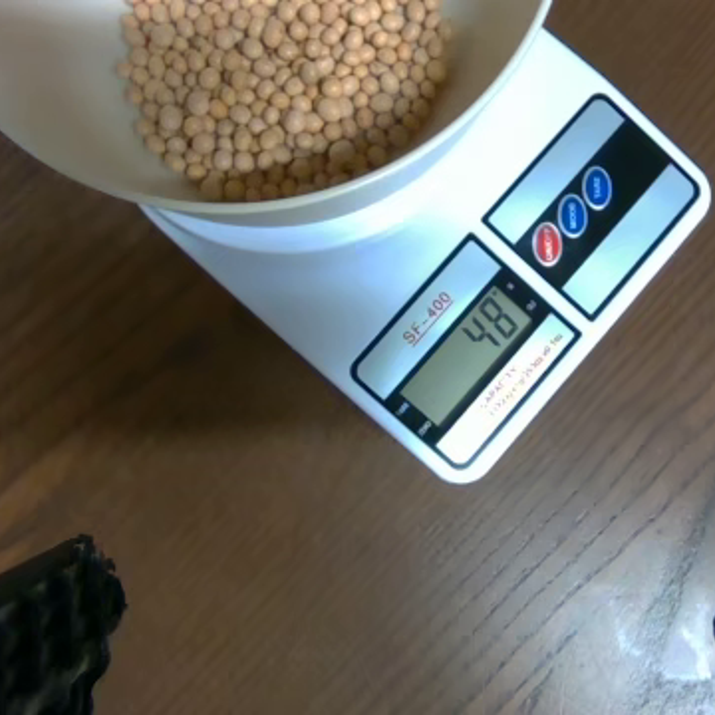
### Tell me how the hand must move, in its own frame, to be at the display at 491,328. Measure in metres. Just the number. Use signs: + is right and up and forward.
0.024, -0.023, 0.148

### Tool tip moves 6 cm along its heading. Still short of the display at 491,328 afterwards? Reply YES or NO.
YES

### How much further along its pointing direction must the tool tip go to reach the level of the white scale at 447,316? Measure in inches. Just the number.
5.8

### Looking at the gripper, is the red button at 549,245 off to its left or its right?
right

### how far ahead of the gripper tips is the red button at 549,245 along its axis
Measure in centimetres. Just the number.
16.5

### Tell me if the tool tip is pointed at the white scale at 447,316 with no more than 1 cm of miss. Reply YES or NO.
NO

